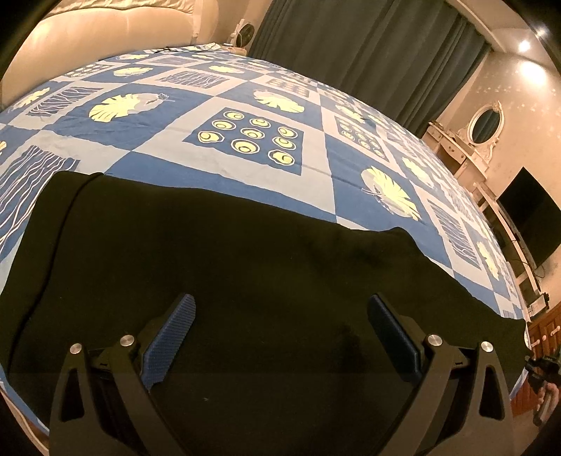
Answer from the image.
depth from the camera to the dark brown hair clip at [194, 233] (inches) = Not in frame
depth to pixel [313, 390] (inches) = 3.6
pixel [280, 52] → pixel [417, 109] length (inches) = 79.6
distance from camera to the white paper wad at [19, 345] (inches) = White paper wad not found
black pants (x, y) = [210, 253]
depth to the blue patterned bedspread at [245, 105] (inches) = 13.7
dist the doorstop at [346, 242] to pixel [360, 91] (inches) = Not in the image
